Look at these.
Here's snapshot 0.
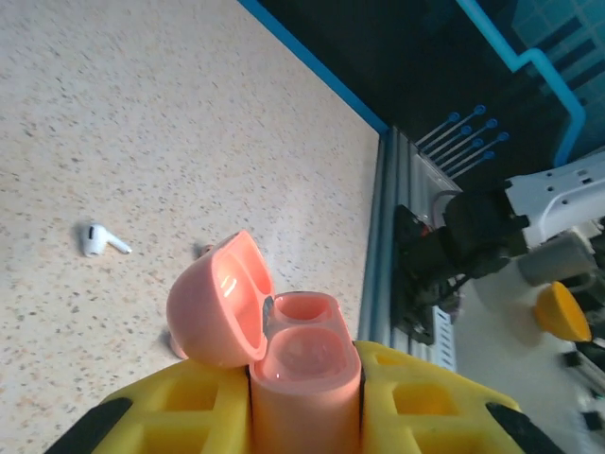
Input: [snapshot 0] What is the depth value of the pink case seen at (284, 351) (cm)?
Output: ~7.4 cm
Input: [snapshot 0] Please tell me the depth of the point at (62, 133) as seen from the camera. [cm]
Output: ~26.8 cm
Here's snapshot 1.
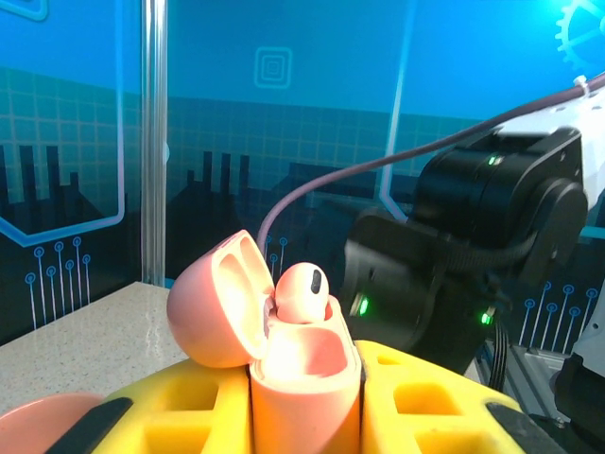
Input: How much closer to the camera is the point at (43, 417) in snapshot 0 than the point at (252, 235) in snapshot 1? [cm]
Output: 60.5 cm
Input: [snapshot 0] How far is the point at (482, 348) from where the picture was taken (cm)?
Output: ~52.1 cm
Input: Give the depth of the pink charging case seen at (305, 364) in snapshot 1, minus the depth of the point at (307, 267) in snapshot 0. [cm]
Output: -29.5 cm
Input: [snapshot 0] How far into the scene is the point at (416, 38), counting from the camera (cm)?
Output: ~58.0 cm
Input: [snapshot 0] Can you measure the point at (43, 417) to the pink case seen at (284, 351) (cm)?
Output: ~19.0 cm
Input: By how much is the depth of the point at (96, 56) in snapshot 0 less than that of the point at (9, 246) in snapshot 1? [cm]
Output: 23.1 cm
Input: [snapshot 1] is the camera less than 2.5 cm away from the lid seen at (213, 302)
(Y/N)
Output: N
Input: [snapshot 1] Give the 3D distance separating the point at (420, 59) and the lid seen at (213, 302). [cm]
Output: ~70.1 cm
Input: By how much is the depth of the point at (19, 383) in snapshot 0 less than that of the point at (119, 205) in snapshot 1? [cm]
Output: 56.4 cm
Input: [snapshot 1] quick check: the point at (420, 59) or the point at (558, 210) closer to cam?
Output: The point at (558, 210)
